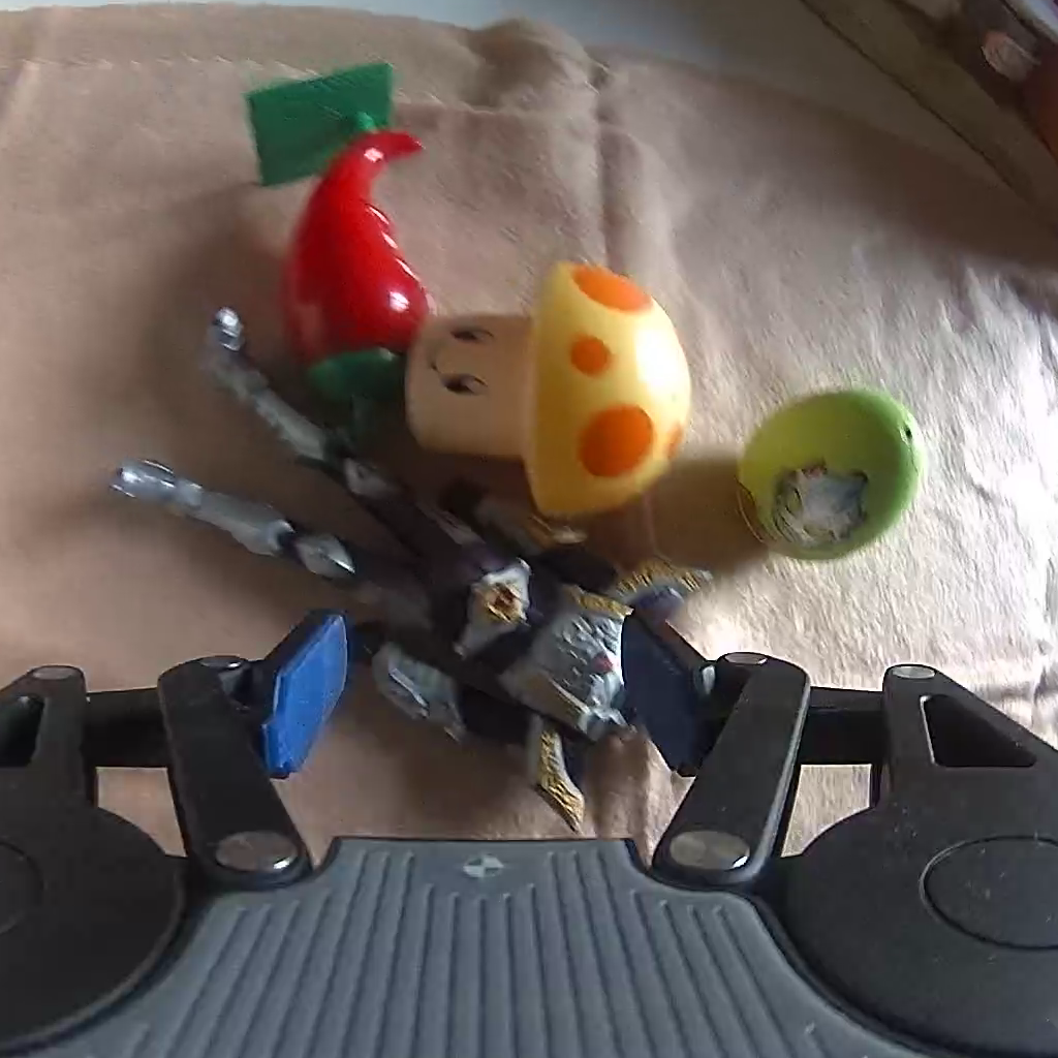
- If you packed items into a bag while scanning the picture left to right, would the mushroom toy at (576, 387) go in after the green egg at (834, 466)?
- no
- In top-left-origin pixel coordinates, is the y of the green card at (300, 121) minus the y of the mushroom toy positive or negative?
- negative
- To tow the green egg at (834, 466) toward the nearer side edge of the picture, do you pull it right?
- yes
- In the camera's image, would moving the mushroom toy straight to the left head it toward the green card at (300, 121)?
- yes
